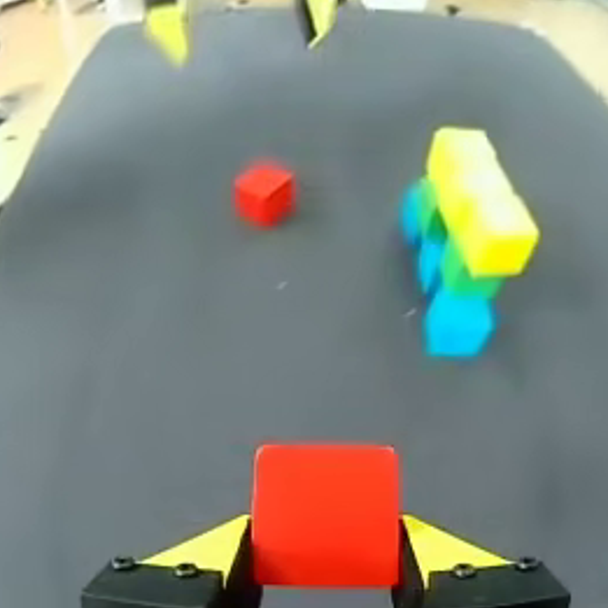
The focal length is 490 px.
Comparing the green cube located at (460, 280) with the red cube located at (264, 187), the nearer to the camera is the green cube.
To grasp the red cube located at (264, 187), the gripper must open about 4.2 cm.
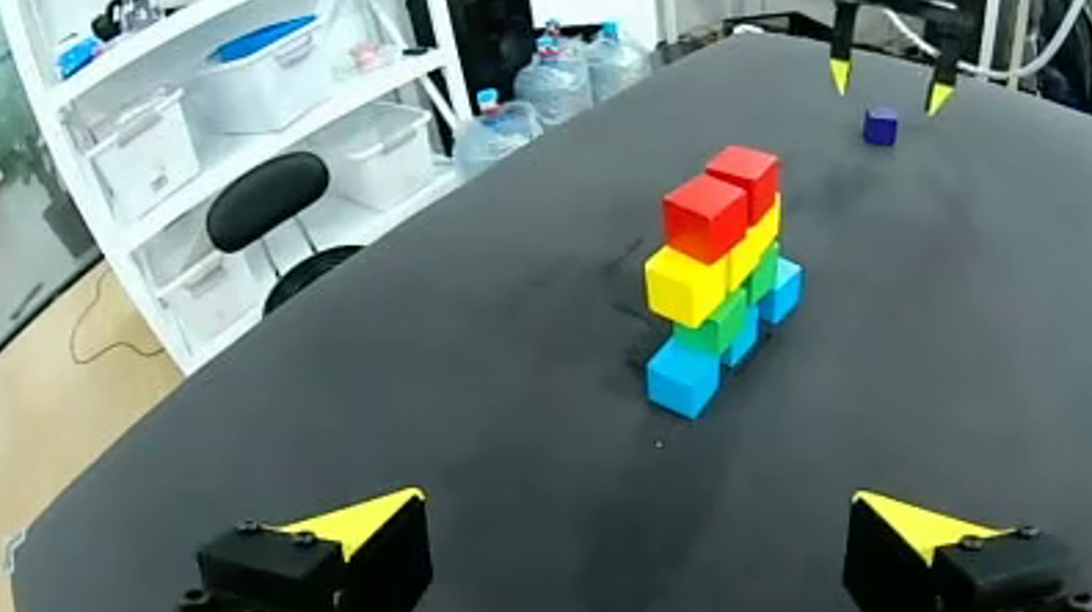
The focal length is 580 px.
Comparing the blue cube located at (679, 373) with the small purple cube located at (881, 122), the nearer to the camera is the blue cube.
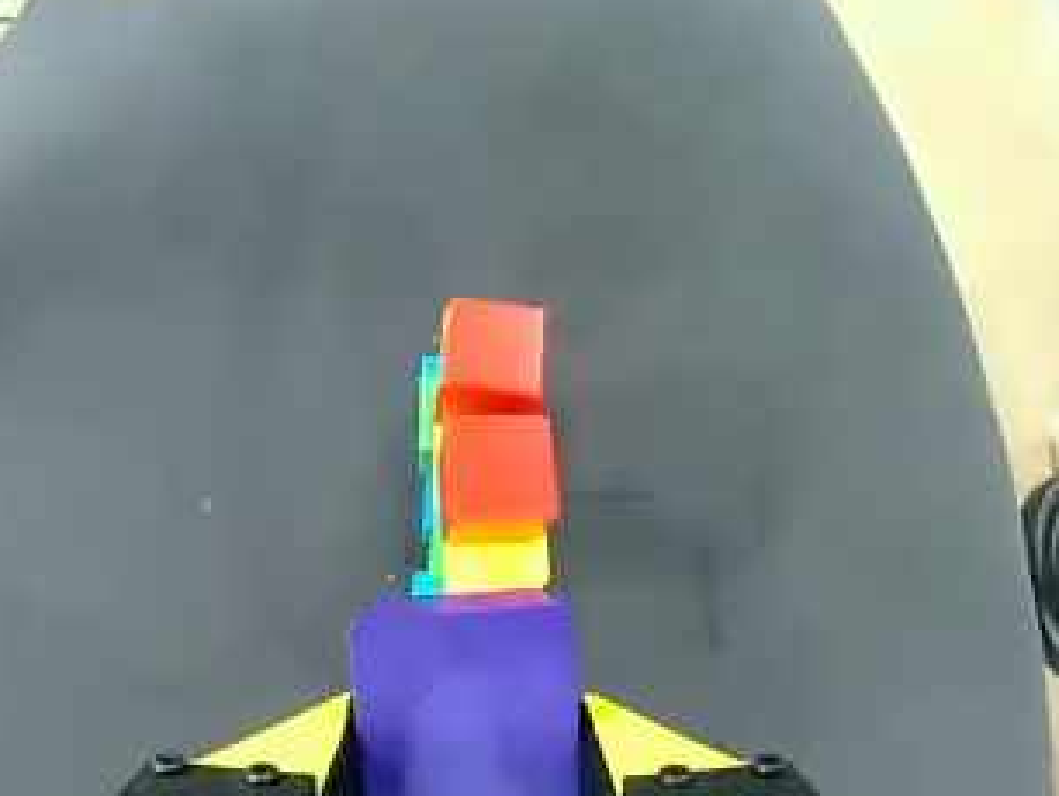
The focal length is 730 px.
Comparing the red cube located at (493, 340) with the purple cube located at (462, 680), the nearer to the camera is the purple cube.
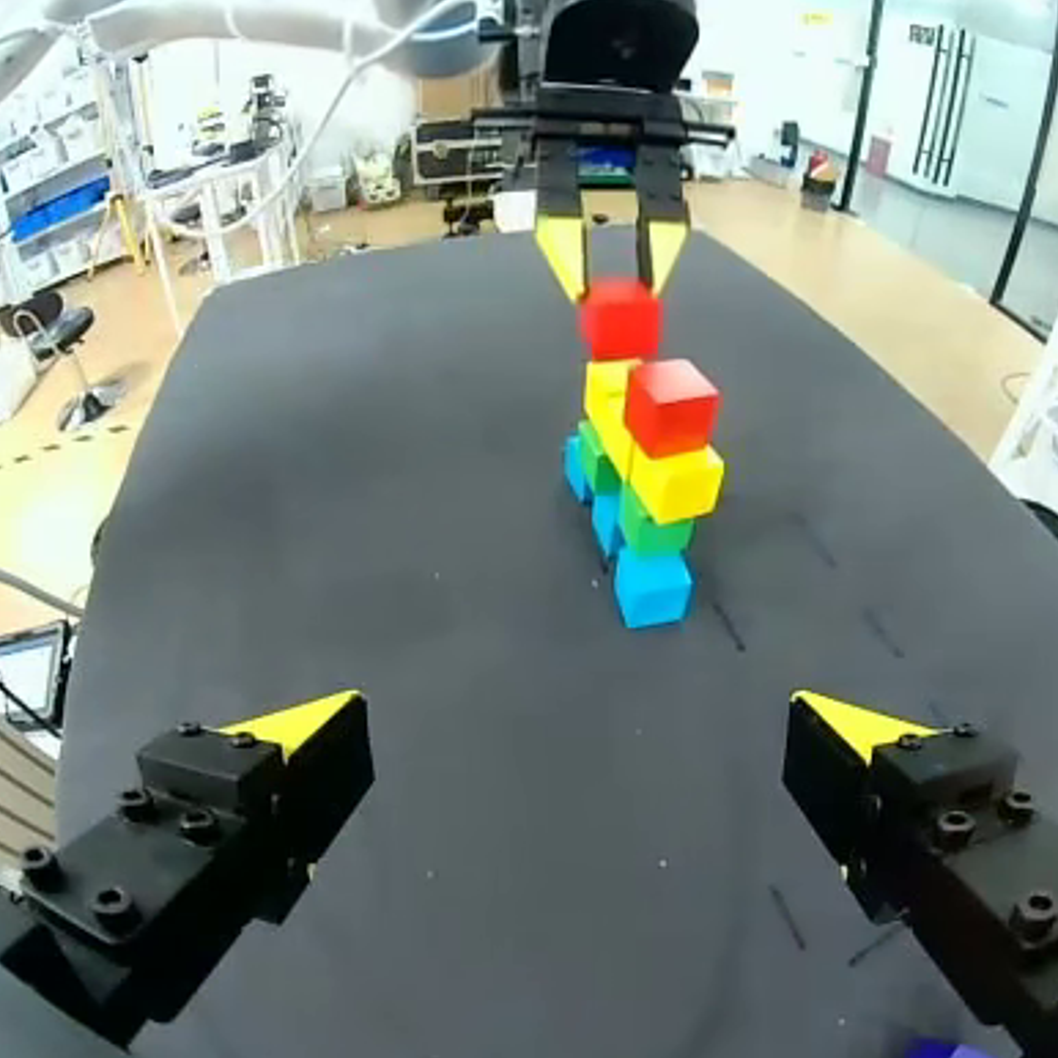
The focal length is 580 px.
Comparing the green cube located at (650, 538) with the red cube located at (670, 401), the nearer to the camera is the red cube.
